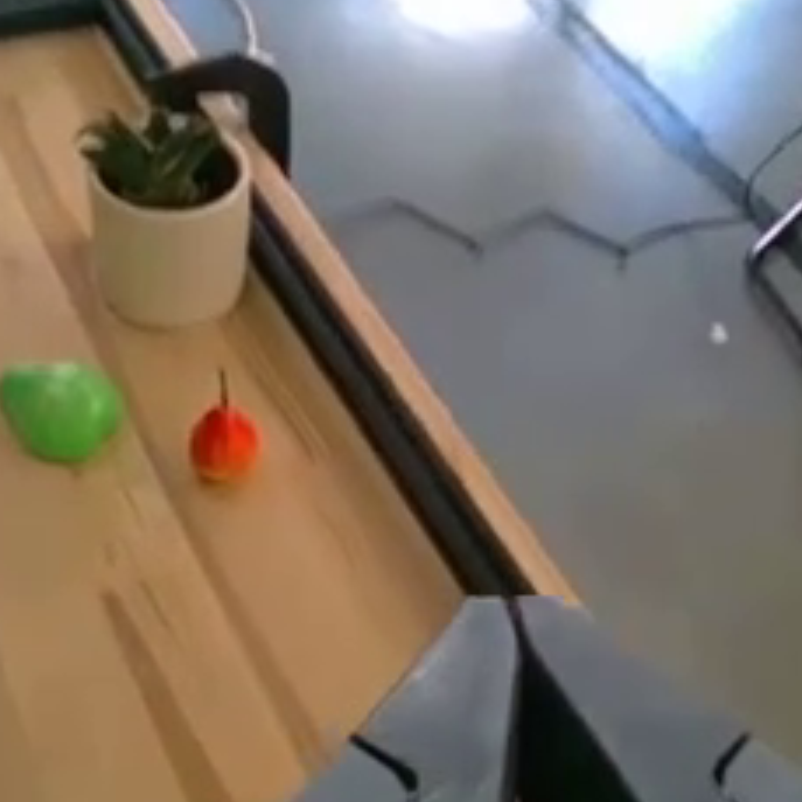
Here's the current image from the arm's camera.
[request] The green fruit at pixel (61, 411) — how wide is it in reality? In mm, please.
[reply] About 54 millimetres.
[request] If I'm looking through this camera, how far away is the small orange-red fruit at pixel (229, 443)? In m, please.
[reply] About 0.497 metres.
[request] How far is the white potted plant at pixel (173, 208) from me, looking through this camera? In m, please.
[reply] About 0.532 metres.
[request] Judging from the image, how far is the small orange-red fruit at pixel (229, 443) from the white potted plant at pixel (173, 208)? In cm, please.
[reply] About 12.0 centimetres.
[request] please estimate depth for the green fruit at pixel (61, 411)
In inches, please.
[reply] About 19.7 inches.
